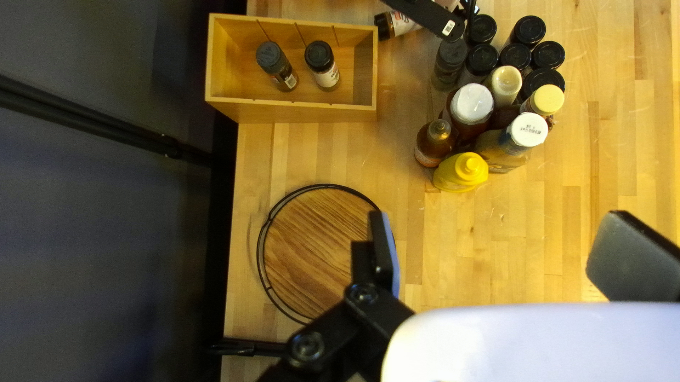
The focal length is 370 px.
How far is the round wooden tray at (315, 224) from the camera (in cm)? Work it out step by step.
Actual span: about 24.0 cm
Edges: (282, 311), (335, 184)
Span in the image = sqrt((335 - 282)^2 + (311 - 184)^2) = 138 px
Distance from the camera = focal length * actual span / span in the image = 370 * 24.0 / 138 = 64.3 cm
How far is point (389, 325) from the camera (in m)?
0.094
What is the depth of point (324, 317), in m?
0.104
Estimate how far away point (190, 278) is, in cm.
83.2
